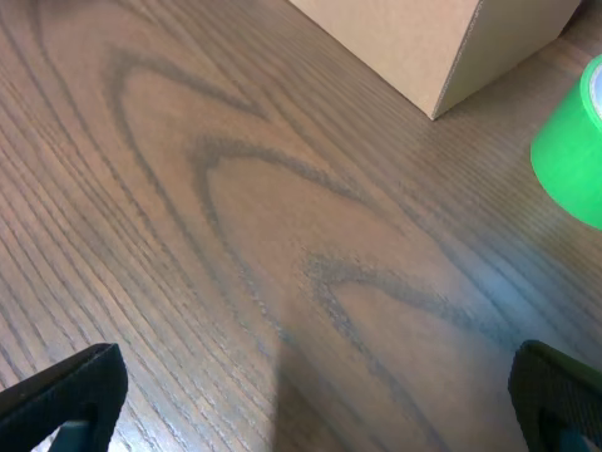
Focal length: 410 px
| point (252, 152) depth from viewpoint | 9.2 in. |
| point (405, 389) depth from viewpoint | 6.8 in. |
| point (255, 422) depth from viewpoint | 6.6 in. |
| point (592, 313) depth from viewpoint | 7.5 in. |
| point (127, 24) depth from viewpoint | 11.1 in. |
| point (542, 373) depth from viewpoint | 3.2 in. |
